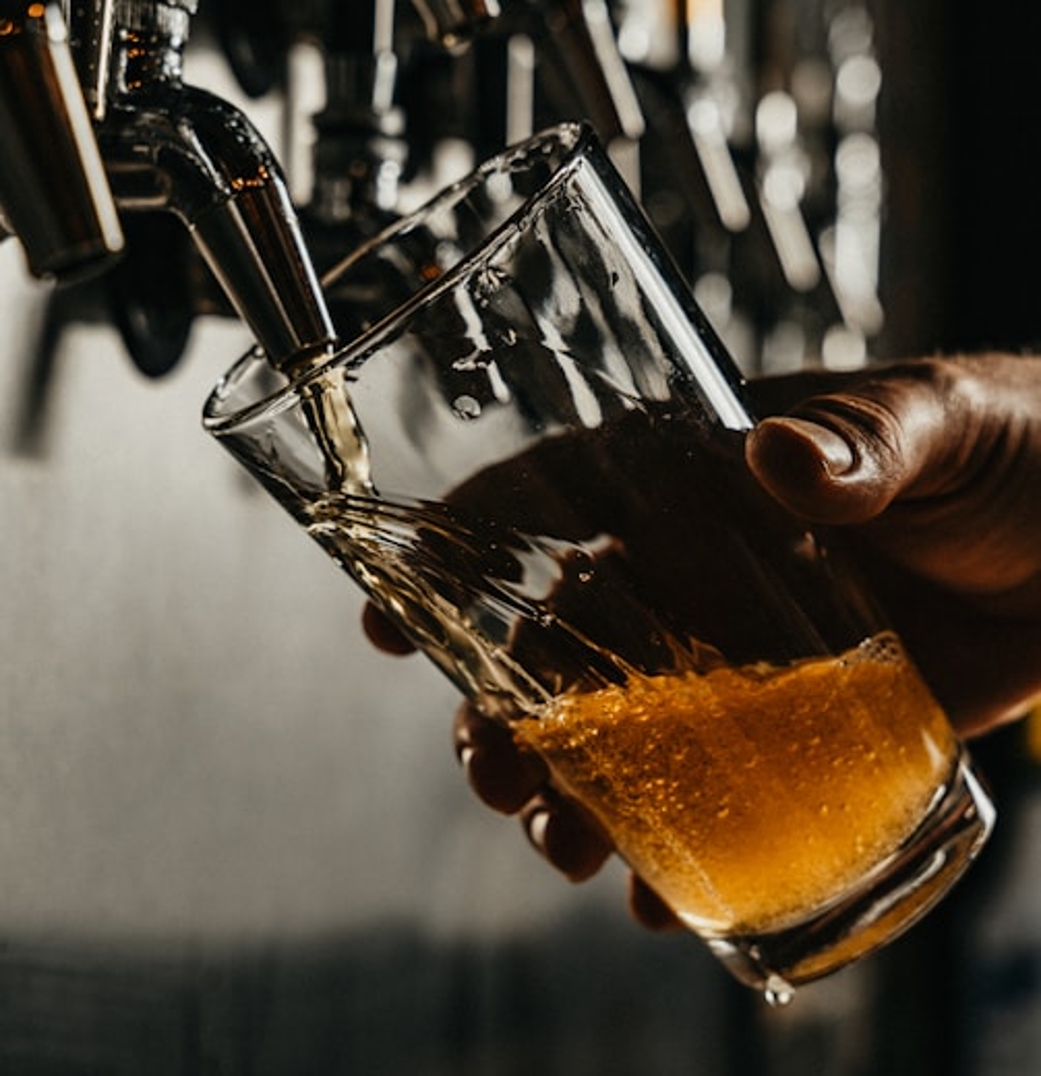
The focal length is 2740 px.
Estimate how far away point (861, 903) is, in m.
0.52
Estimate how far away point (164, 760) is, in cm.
58.9
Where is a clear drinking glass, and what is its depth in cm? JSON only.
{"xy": [615, 561], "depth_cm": 47.0}
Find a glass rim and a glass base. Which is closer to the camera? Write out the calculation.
Glass rim: at (423, 294), depth ≈ 44.2 cm
Glass base: at (872, 899), depth ≈ 51.8 cm
Depths: 44.2 < 51.8
Closer: glass rim
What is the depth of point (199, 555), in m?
0.61
